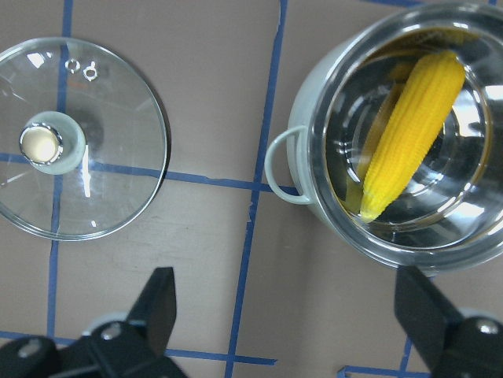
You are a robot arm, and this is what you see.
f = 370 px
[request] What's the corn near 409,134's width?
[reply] 4.9 centimetres
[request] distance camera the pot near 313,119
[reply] 30.7 centimetres
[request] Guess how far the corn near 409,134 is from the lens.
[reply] 36.5 centimetres
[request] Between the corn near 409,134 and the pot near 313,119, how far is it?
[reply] 11.8 centimetres
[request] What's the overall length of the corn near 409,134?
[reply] 19.2 centimetres
